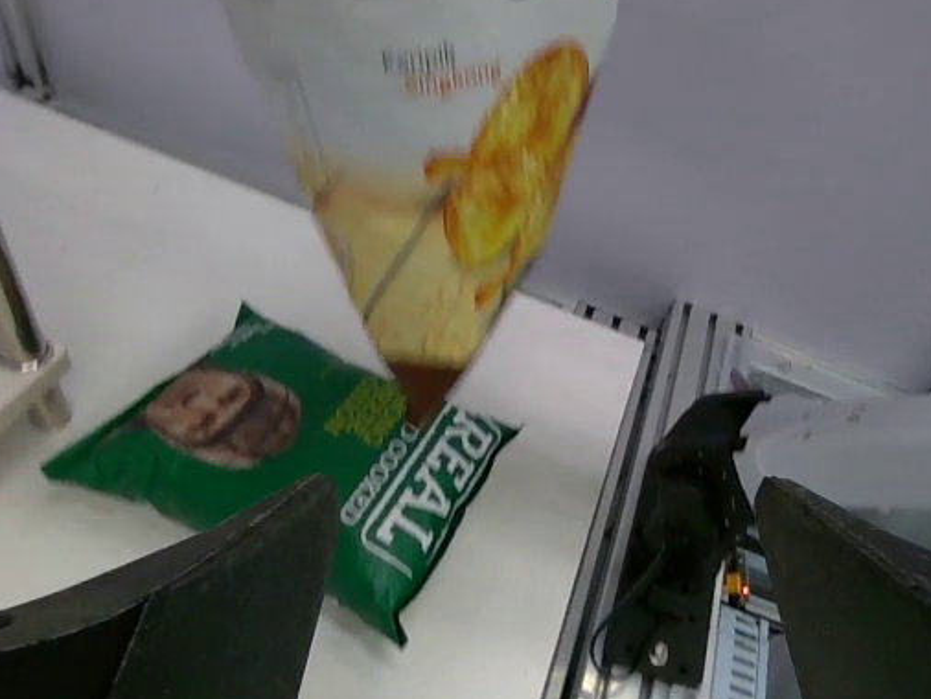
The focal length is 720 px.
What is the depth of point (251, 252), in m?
0.647
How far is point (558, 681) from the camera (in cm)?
47.2
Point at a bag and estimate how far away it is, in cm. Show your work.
Pixel: (271, 411)
Endpoints: (151, 391), (451, 534)
Size in pixels = sqrt((451 - 151)**2 + (534 - 391)**2) = 332 px
Physical size ~ 22.3 cm
Distance = focal length * physical size / size in pixels = 720 * 22.3 / 332 = 48.4 cm
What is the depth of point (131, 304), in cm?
57.4
